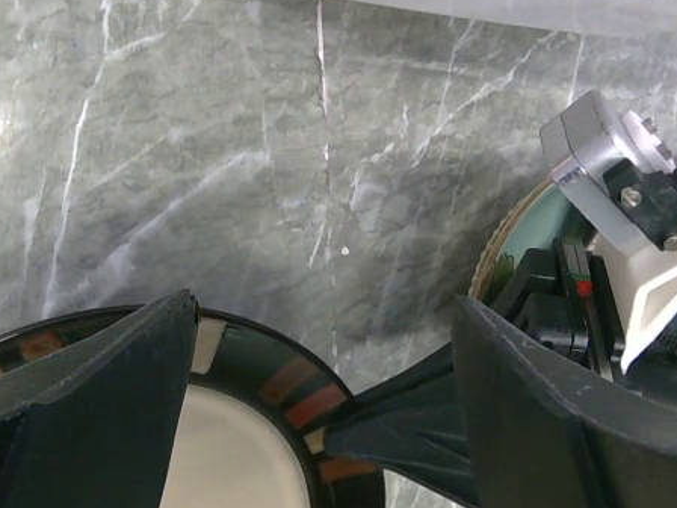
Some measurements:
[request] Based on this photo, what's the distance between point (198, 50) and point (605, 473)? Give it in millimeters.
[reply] 273 mm.
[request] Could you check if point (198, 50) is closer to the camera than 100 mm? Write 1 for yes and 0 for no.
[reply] 0
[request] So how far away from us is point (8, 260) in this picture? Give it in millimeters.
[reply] 257 mm.
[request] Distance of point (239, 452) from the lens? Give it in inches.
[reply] 10.2 in.
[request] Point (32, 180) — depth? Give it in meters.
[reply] 0.258 m.
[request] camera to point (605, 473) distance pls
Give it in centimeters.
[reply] 6.2 cm.
